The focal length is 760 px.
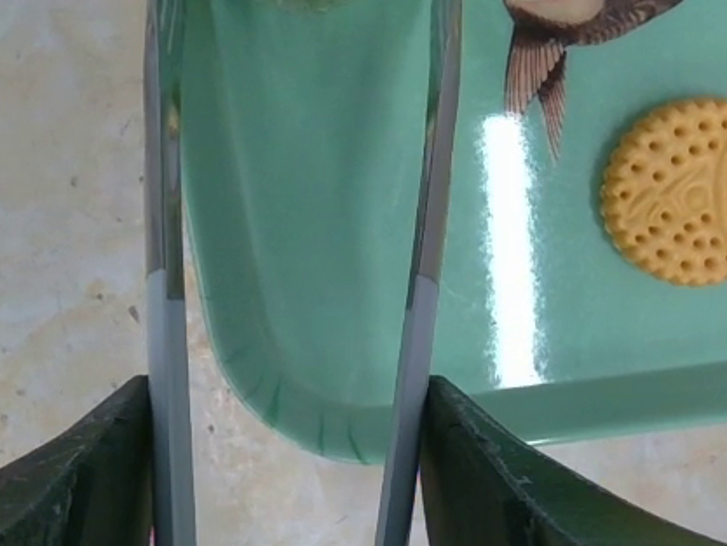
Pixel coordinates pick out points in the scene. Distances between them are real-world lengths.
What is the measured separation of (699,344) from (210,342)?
138 millimetres

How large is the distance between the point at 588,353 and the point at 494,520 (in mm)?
139

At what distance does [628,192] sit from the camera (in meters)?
0.20

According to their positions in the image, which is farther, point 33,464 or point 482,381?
point 482,381

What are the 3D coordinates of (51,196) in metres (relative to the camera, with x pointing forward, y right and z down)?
(0.209, -0.089, -0.022)

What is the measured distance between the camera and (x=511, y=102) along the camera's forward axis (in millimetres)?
205

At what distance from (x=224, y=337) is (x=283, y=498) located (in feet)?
0.19

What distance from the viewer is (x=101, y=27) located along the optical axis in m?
0.20

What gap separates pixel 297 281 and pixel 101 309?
0.06 meters

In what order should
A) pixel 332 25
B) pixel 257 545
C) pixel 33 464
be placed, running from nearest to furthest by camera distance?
pixel 33 464, pixel 332 25, pixel 257 545

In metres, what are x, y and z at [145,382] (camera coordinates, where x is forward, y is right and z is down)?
(0.134, -0.040, 0.020)

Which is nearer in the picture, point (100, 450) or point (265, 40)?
point (100, 450)

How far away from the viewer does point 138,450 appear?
113mm

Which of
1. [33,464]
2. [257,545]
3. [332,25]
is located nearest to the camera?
[33,464]

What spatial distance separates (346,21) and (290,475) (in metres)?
0.13

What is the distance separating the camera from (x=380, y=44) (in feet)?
0.66

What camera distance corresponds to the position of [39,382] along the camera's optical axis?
0.22m

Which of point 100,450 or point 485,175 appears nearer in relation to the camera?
point 100,450

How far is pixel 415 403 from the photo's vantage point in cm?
13.9

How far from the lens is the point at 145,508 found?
11.9 cm

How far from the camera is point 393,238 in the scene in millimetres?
212

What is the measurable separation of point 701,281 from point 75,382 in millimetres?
178

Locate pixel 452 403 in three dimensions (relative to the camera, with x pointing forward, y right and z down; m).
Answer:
(0.127, 0.015, 0.022)
